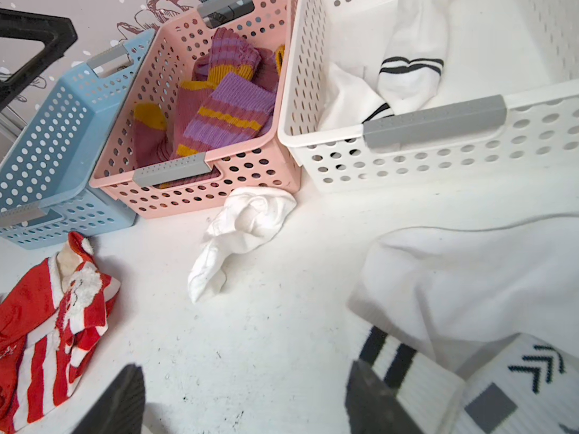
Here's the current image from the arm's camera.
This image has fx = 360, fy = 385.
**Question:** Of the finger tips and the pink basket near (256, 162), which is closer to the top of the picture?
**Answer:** the pink basket near (256, 162)

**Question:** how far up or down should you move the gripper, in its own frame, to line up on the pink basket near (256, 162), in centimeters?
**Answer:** 3.9 centimeters down

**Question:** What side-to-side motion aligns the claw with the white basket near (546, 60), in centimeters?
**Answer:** 25.1 centimeters to the right

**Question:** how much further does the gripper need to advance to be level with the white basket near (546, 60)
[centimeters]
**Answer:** 24.7 centimeters

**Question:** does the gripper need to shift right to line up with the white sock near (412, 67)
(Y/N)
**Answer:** Y

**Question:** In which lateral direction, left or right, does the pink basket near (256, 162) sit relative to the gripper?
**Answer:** right

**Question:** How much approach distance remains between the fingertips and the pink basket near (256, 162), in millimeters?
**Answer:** 218 millimeters

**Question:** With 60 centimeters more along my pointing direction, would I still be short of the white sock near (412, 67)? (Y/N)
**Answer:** N

